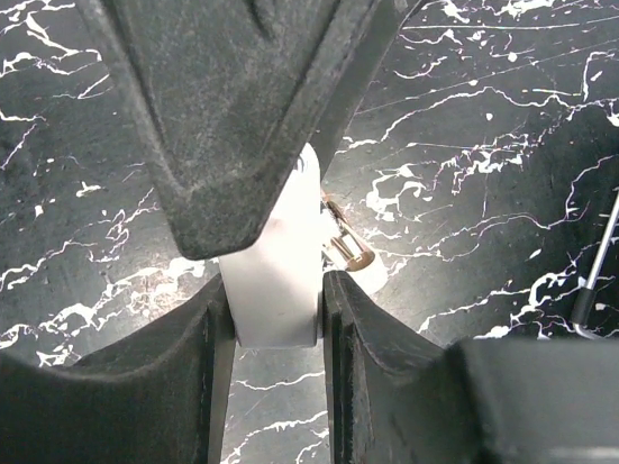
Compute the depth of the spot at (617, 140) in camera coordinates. 12.5 inches
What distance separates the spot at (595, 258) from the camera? 12.1 inches
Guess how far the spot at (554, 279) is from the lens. 12.2 inches
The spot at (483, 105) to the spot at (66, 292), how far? 12.3 inches
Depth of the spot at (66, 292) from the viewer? 11.3 inches
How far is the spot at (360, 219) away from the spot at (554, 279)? 5.6 inches
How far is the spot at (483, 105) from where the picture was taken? 12.3 inches
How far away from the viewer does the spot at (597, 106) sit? 12.6 inches
